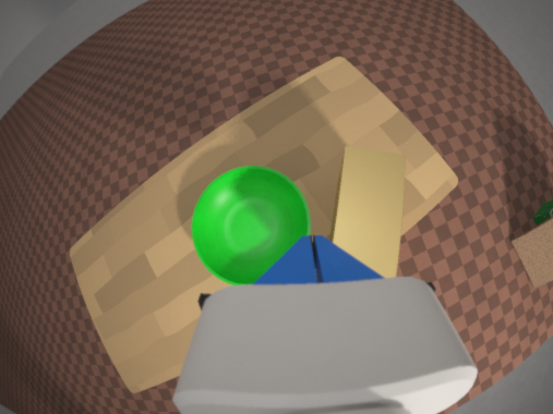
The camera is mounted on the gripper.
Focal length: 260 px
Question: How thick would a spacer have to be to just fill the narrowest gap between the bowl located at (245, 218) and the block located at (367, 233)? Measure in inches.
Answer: about 0.7 in

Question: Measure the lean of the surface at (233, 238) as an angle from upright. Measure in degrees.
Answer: about 89°

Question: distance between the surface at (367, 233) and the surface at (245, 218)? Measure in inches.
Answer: about 5.6 in

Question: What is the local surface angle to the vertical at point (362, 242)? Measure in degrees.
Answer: about 90°

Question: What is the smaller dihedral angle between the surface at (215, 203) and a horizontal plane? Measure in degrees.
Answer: about 47°

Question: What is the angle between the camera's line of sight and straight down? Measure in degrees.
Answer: about 15°

